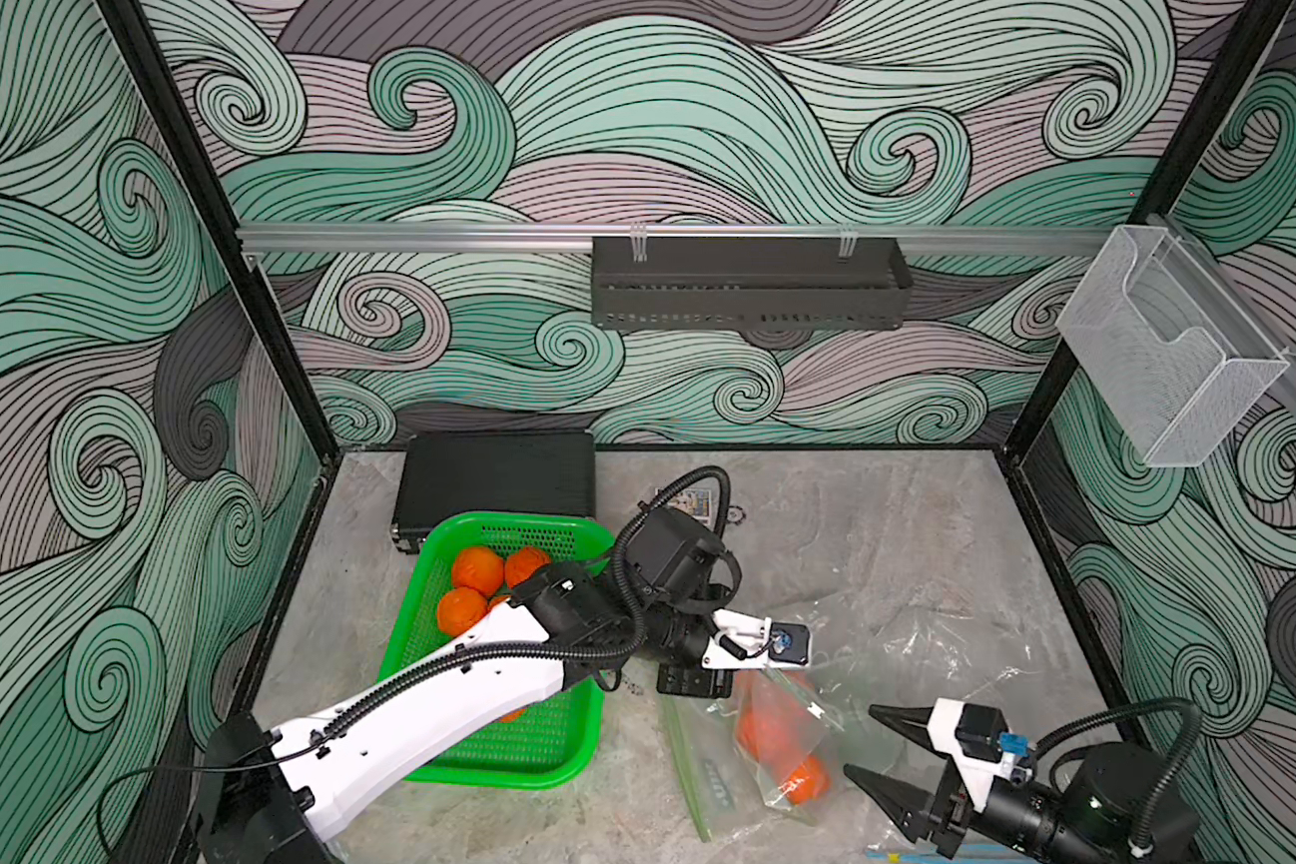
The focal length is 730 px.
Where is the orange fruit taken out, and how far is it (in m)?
(480, 571), 0.979 m
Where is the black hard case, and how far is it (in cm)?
(441, 476), 112.2 cm
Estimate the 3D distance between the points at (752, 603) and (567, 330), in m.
0.49
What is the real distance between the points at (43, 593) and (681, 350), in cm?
83.8
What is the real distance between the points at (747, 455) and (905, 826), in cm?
72.1
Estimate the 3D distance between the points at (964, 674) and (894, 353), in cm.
49.7
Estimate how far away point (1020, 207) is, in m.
0.96
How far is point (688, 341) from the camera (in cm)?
112.0
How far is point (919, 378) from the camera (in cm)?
116.9
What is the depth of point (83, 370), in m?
0.73
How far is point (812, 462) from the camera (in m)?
1.23
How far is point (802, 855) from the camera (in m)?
0.82
